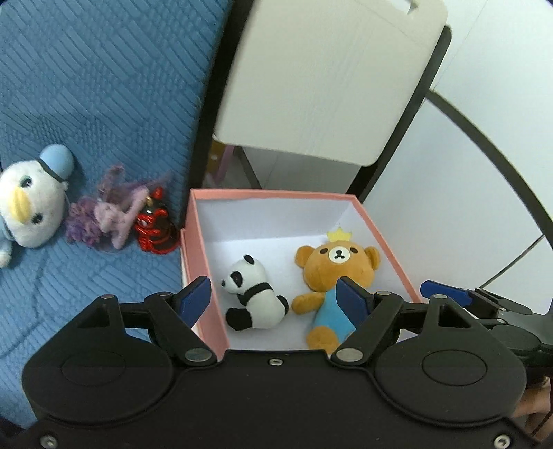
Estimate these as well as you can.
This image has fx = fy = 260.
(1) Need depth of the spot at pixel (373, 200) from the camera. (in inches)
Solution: 23.7in
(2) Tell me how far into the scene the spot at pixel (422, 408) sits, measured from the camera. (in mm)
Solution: 37mm
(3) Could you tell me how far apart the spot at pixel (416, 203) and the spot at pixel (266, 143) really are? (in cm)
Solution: 34.5cm
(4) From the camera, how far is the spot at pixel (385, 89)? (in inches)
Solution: 13.5in
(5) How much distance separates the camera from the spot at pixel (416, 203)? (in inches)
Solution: 19.4in
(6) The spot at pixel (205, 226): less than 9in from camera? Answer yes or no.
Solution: No
